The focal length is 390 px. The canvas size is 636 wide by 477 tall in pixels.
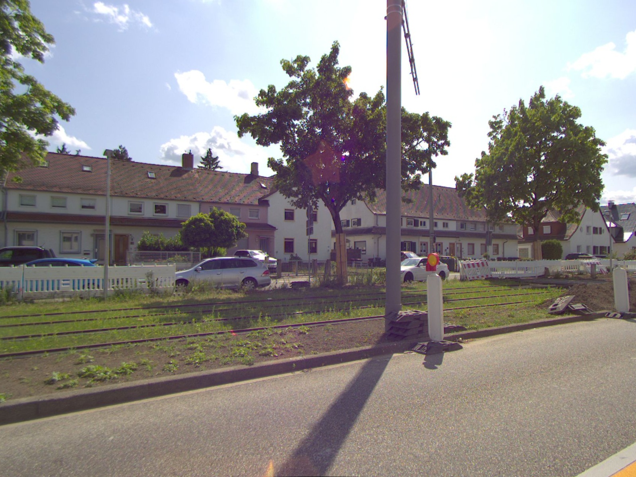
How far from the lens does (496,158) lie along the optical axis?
79.0 ft

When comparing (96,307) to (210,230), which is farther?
(210,230)

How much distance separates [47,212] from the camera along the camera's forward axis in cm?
2706

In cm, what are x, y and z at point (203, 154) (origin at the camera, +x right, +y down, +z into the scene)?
(-2209, -1550, 7592)

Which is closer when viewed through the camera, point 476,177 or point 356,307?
point 356,307

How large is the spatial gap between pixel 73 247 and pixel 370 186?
862 inches

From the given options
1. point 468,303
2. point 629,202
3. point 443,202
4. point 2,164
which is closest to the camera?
point 468,303

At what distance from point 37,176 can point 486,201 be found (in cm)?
3066

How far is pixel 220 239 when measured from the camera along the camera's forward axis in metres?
23.7

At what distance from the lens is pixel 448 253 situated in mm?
39090

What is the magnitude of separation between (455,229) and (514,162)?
1021 inches

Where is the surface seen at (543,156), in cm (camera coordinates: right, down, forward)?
(1483, -521, 2560)

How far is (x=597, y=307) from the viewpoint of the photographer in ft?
32.6

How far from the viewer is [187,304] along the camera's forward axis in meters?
11.4

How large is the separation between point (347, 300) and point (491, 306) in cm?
409

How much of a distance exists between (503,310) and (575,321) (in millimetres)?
1647

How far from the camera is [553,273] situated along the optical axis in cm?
2461

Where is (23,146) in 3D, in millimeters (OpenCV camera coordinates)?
(-10577, -3191, 14159)

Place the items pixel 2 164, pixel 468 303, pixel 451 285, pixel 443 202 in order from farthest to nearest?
pixel 443 202 → pixel 451 285 → pixel 2 164 → pixel 468 303

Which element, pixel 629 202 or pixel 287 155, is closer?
pixel 287 155

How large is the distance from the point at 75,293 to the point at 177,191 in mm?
21124

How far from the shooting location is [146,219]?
98.7 ft

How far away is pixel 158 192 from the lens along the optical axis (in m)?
31.2
